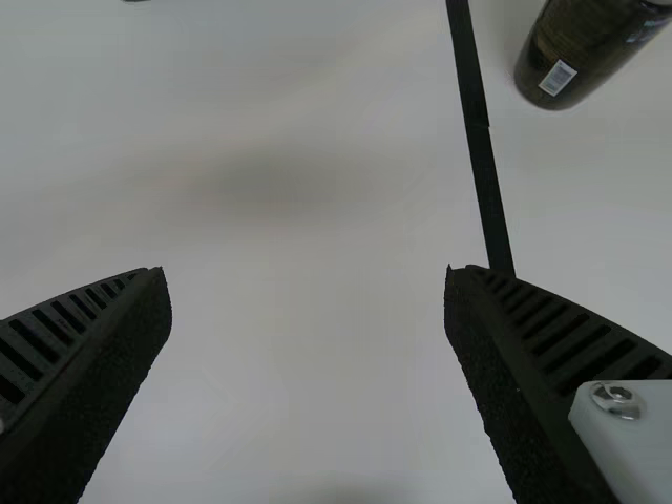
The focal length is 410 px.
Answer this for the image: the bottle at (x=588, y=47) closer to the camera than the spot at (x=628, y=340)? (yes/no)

No.

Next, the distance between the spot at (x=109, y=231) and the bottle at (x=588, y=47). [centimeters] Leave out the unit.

36.1

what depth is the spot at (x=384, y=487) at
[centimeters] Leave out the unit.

28.0

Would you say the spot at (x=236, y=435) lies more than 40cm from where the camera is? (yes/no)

No.

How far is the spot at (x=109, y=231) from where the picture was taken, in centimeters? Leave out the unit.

32.3

